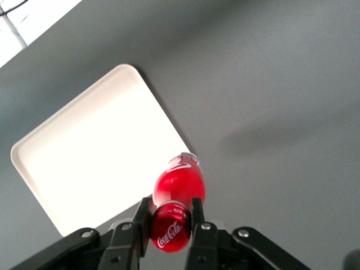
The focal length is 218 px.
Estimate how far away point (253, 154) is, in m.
0.444
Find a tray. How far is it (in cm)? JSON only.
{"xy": [96, 152], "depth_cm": 48.2}
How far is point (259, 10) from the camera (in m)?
0.411
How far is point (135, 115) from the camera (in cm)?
46.2
